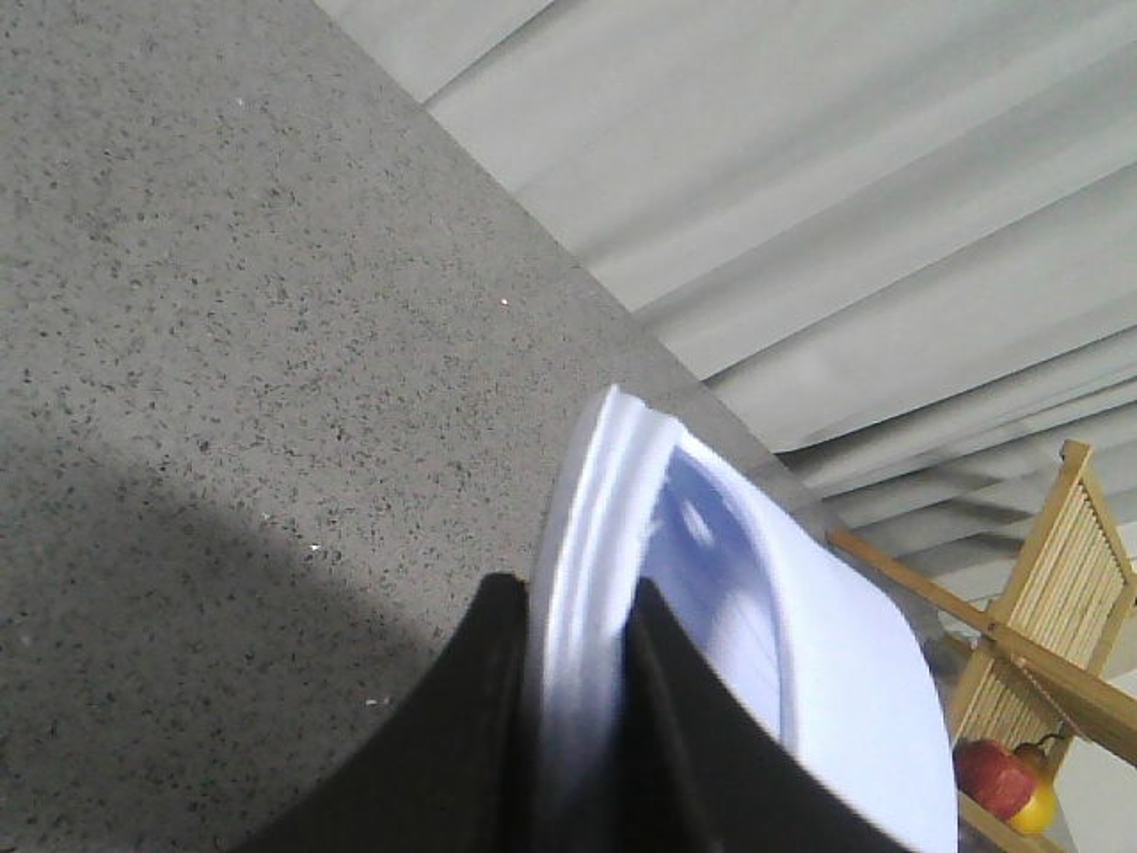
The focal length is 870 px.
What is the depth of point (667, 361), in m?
0.758
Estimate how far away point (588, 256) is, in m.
0.673
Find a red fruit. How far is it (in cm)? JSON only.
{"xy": [992, 777], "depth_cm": 82.4}
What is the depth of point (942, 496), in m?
1.093
